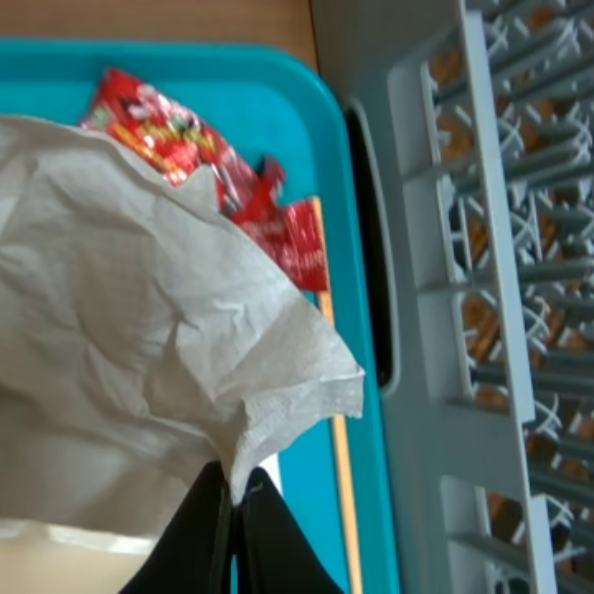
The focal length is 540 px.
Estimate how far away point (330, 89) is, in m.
0.289
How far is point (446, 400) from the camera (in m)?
0.243
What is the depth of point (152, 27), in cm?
27.0
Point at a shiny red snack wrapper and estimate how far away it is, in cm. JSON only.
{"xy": [152, 124], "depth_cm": 24.1}
